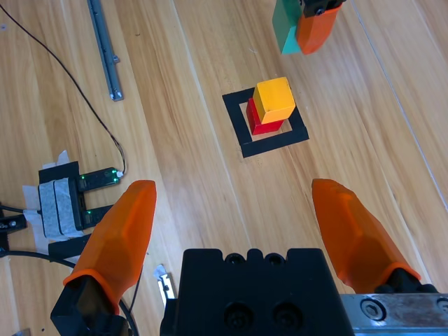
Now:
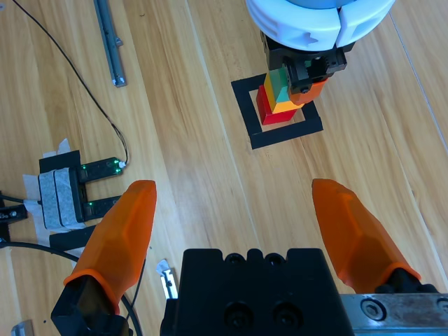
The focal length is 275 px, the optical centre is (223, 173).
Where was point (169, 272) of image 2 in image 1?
[166, 277]
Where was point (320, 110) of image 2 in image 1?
[306, 121]
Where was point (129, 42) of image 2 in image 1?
[126, 59]
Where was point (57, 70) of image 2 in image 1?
[57, 85]
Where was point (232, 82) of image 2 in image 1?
[223, 96]
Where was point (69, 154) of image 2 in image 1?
[68, 165]
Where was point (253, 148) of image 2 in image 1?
[244, 156]
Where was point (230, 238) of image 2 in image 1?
[224, 242]
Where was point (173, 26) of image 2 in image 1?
[167, 44]
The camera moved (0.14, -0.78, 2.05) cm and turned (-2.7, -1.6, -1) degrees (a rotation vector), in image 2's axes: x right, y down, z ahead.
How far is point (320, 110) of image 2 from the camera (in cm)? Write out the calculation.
In image 1: (306, 121)
Lens distortion: small
With the camera's turn undone = (306, 121) rotated by (2.7, 1.6, 1) degrees = (316, 108)
Disparity in x = 316 - 320 = -4 px, too small to triangulate
Depth ≈ 38.1 cm
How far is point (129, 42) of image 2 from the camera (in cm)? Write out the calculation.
In image 1: (126, 59)
Lens distortion: small
With the camera's turn undone = (126, 59) rotated by (2.7, 1.6, 1) degrees = (135, 43)
Disparity in x = 135 - 129 = 6 px, too small to triangulate
Depth ≈ 39.5 cm
